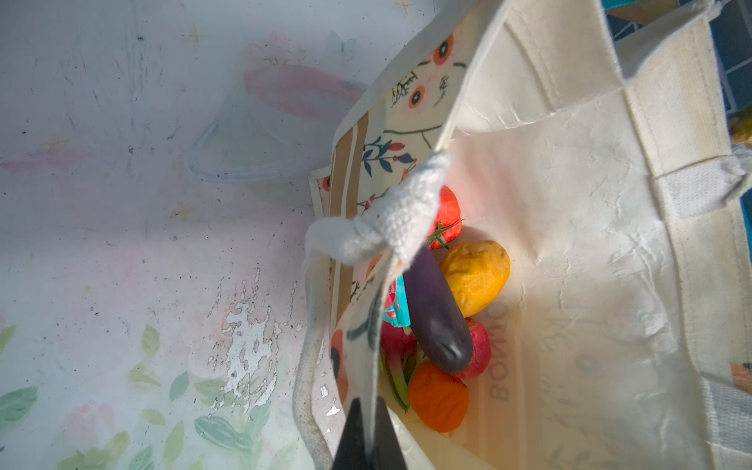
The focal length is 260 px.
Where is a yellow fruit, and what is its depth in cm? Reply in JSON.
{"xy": [476, 265], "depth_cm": 26.6}
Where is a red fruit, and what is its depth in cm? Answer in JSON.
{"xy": [481, 343], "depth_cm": 27.1}
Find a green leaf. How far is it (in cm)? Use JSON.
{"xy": [178, 387], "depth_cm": 28.3}
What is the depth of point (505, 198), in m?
0.26
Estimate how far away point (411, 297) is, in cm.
22.4
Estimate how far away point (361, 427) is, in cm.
7.6
